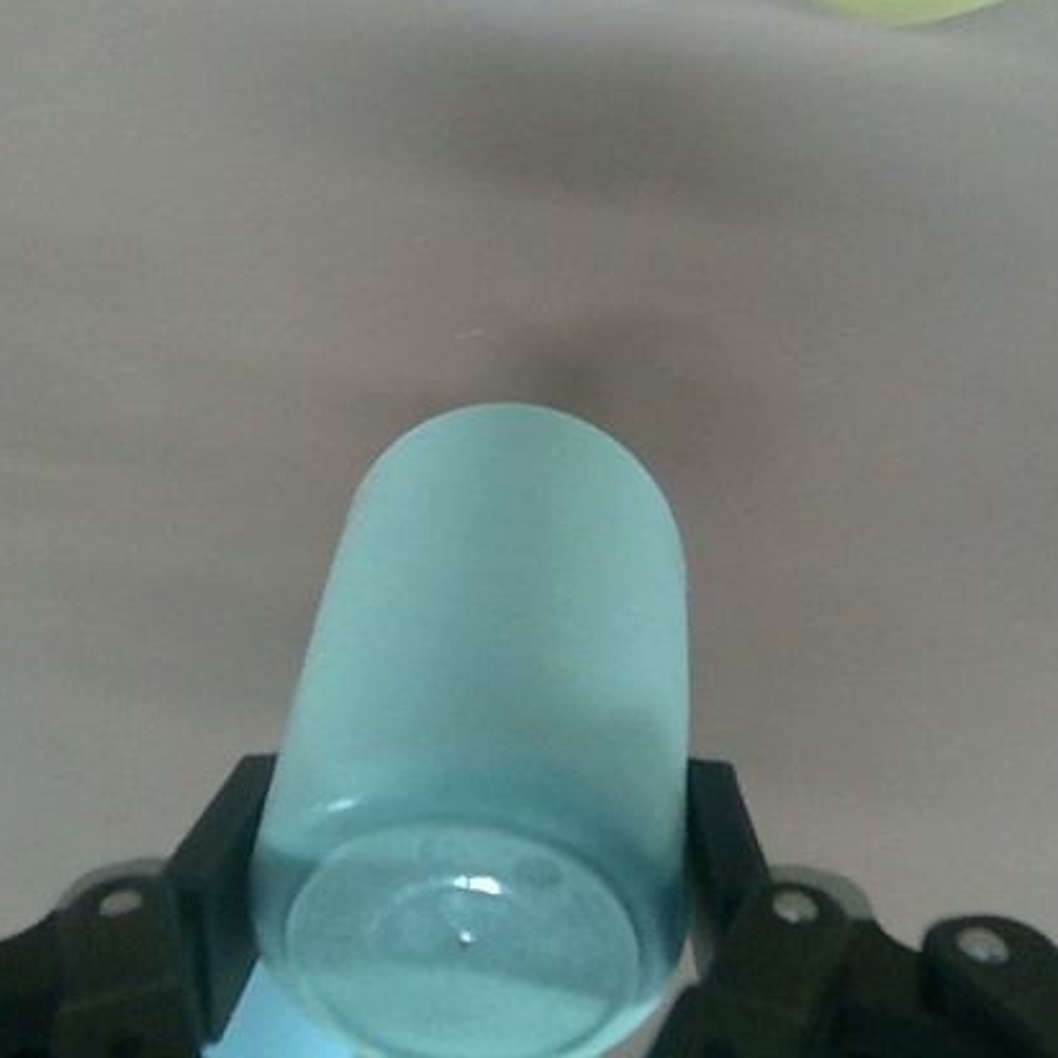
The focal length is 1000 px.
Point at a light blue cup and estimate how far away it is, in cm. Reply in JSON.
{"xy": [468, 864], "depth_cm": 11.6}
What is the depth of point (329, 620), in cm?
15.3
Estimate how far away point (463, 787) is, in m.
0.115
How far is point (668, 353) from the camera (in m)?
0.316
